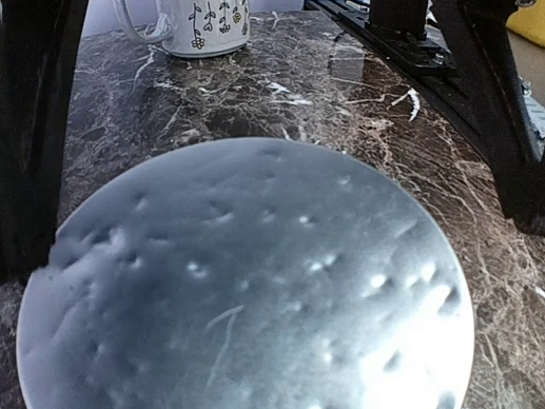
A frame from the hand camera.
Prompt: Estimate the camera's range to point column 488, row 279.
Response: approximately 136 millimeters

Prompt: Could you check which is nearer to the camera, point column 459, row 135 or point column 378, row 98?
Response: point column 459, row 135

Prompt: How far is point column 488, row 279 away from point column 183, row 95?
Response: approximately 227 millimeters

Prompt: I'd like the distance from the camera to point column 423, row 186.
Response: approximately 179 millimeters

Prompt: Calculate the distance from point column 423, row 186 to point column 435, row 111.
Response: approximately 94 millimeters

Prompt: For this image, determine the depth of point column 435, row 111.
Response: approximately 241 millimeters

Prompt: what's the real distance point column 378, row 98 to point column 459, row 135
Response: approximately 65 millimeters

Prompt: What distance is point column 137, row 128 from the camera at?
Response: approximately 220 millimeters

